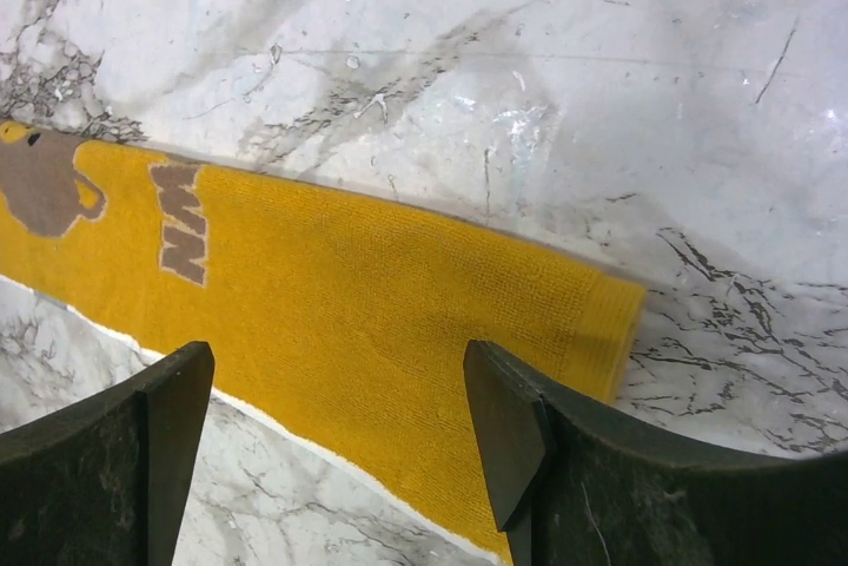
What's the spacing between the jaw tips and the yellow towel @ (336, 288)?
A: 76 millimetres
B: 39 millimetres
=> A
